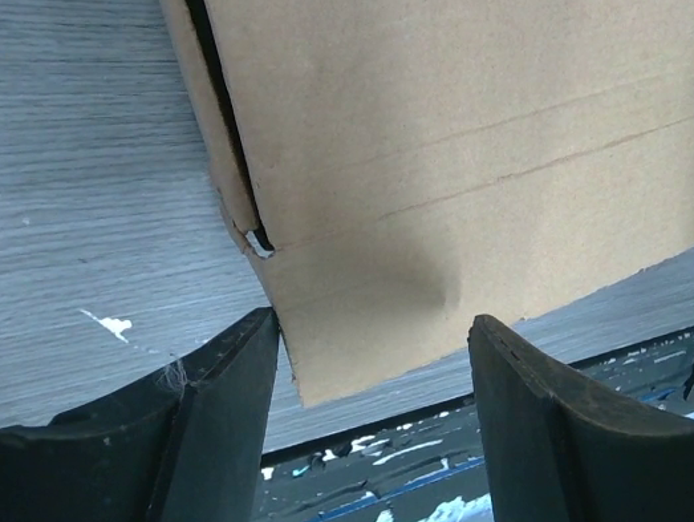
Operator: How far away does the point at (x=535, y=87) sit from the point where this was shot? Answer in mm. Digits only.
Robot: 135
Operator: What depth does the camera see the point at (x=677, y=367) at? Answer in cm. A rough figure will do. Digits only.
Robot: 43
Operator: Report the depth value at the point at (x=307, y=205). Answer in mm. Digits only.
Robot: 129
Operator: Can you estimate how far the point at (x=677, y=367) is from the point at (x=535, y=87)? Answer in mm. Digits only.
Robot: 400
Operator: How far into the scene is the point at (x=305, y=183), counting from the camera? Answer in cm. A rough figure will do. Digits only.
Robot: 13
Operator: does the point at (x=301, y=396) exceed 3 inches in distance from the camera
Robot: Yes
